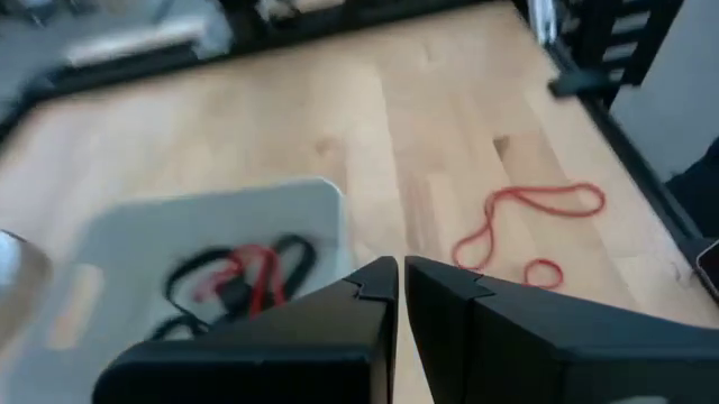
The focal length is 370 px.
Question: Nearer to camera: the spot at column 561, row 100, or the spot at column 497, row 27?
Answer: the spot at column 561, row 100

Question: Any idea how far the spot at column 561, row 100 is from the spot at column 497, row 27, in mm?
Answer: about 153 millimetres

Question: Can you see whether the spot at column 443, row 112 or the spot at column 184, row 320 is farther from the camera?
Answer: the spot at column 443, row 112

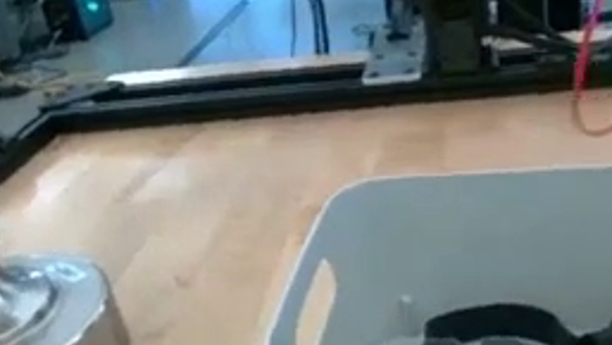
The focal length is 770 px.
Question: Nearer to camera: the spot at column 453, row 63, or the spot at column 467, row 329?
Answer: the spot at column 467, row 329

Question: Any idea how far the spot at column 453, row 63 is from the spot at column 265, row 155, in mm?
Answer: about 180 millimetres

Question: Can you see whether the spot at column 58, row 122 or the spot at column 265, row 155 is farther from the camera?
Answer: the spot at column 58, row 122

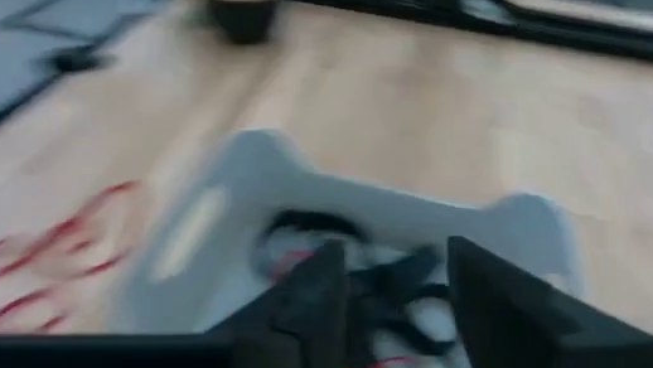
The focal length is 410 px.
Question: Nearer to camera: the spot at column 117, row 120, or the spot at column 338, row 35?
Answer: the spot at column 117, row 120

Question: Any idea how far the spot at column 435, row 138 is from the spot at column 53, row 86, in mm?
Answer: about 359 millimetres

Question: Can you see whether the spot at column 53, row 86 or the spot at column 174, row 228 is farther from the camera?
Answer: the spot at column 53, row 86

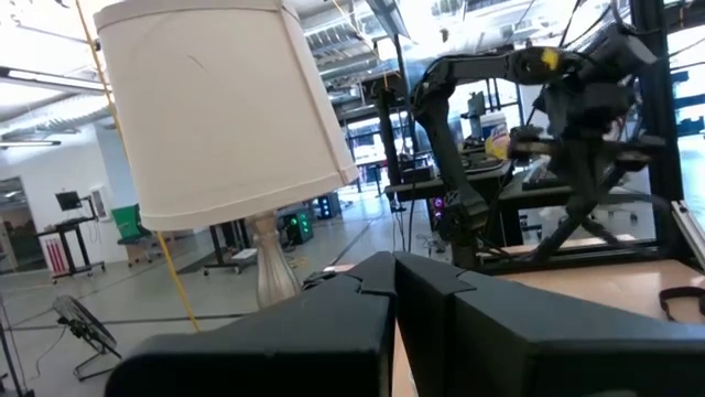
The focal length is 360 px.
Question: Nearer to camera: the spot at column 336, row 213, or the spot at column 208, row 132?
Answer: the spot at column 208, row 132

Question: Any idea how far the spot at column 208, row 132 is from the spot at column 202, row 263, in mm?
Answer: about 4924 millimetres

Question: Can you see whether the spot at column 138, row 247 or the spot at column 202, row 263 is farther from the camera?
Answer: the spot at column 138, row 247

